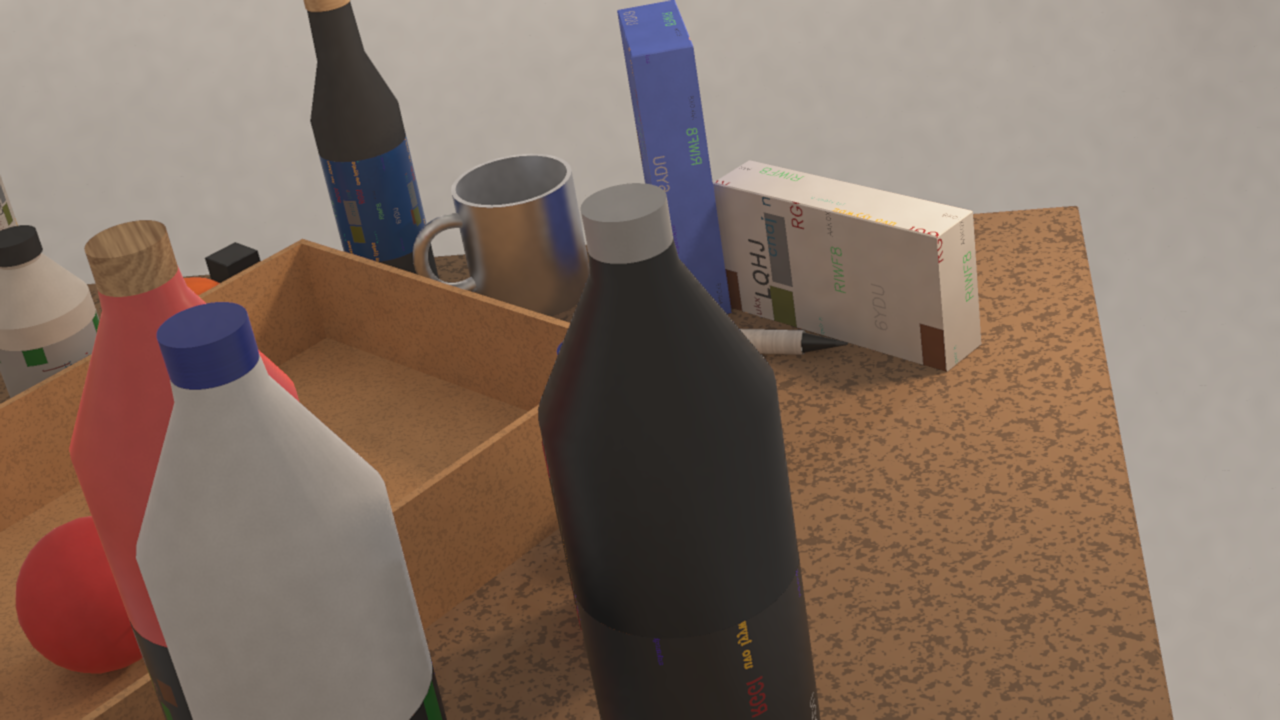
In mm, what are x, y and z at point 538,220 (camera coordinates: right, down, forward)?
(-66, -91, 1198)

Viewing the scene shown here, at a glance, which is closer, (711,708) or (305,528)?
(305,528)

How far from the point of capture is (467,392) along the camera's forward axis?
3.792 ft

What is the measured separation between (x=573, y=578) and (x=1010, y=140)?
2.43m

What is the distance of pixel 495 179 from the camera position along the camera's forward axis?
4.138ft

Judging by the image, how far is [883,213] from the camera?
1.09 meters

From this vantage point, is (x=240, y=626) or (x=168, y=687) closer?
(x=240, y=626)

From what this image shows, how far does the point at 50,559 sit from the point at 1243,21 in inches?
111.18

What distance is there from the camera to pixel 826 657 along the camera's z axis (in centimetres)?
89.0

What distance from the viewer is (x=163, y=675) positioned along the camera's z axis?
728 mm

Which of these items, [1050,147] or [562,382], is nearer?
[562,382]

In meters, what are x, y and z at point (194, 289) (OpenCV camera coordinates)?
(-0.290, -0.046, 1.200)

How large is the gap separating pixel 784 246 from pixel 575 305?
169 millimetres

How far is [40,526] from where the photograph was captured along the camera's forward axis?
109.4 cm

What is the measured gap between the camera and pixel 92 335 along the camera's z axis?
1.13 meters

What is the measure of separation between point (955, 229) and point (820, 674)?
12.08 inches

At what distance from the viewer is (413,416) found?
114.0 cm

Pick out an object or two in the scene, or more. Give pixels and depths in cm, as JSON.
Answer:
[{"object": "bottle", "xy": [362, 144], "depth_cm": 121.0}]
